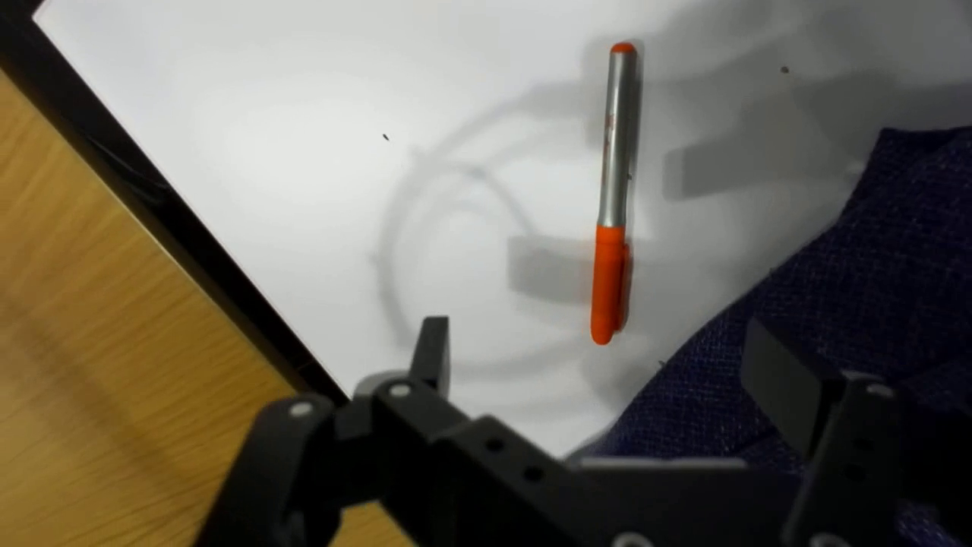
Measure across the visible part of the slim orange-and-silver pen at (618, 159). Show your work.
Actual span ≈ 13.7 cm
Edge pixels: (606, 344), (627, 42)
Span in the image = √((627 − 606)² + (344 − 42)²) = 303 px
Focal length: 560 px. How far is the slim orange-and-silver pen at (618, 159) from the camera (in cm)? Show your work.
Depth = focal length × actual span / span in the image = 560 × 13.7 / 303 = 25.3 cm
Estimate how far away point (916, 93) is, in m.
0.208
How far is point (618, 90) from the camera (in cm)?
22.6
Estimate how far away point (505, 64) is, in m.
0.233
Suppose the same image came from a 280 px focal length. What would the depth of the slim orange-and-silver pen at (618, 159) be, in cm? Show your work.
Depth = focal length × actual span / span in the image = 280 × 13.7 / 303 = 12.7 cm
